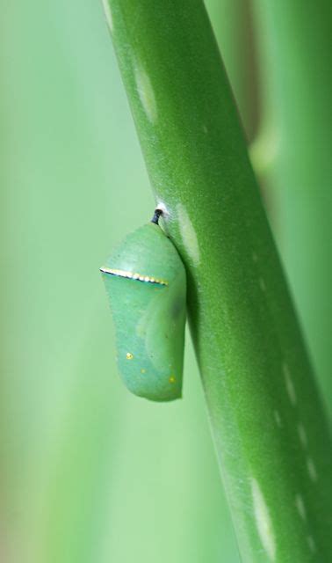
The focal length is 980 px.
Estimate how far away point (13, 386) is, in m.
0.179
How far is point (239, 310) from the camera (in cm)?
11.8
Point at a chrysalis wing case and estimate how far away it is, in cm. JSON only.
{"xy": [147, 311], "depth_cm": 14.3}
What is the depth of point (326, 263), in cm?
13.5
